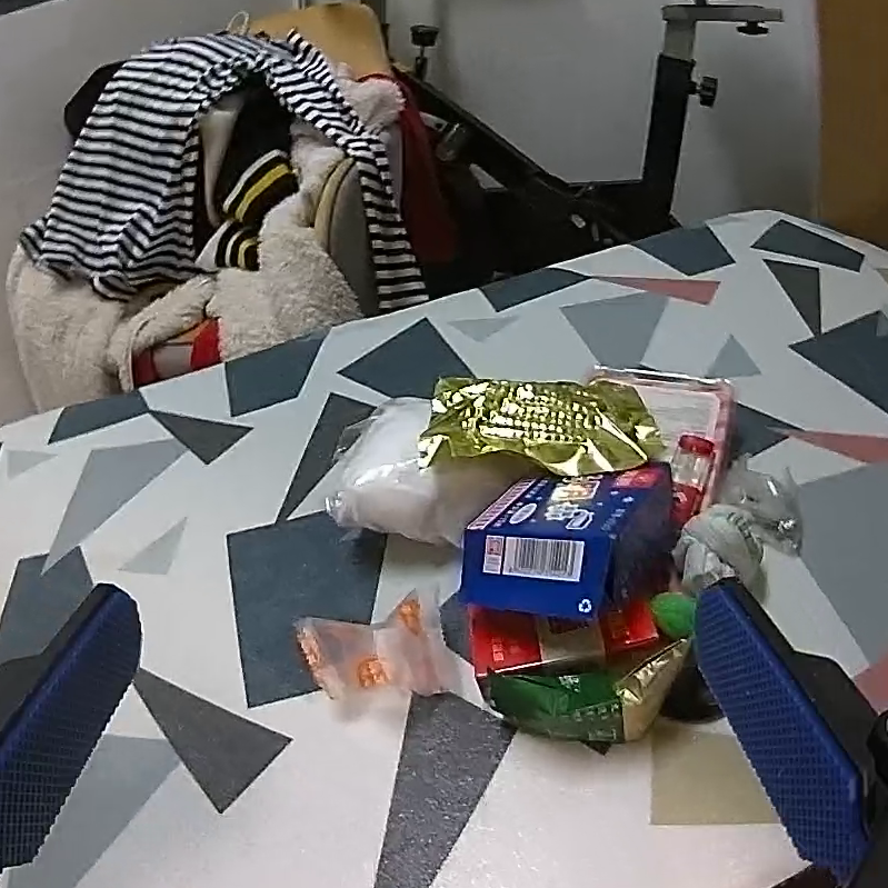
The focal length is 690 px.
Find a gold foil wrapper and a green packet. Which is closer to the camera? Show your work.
Gold foil wrapper: at (545, 418), depth ≈ 37.5 cm
Green packet: at (578, 701), depth ≈ 25.8 cm
Compare the depths: 25.8 < 37.5
Closer: green packet
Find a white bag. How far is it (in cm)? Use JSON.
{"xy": [400, 479], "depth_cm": 38.1}
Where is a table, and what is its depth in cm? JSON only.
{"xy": [306, 874], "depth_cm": 24.7}
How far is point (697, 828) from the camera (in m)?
0.228
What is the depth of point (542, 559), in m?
0.296
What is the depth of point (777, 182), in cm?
121.1
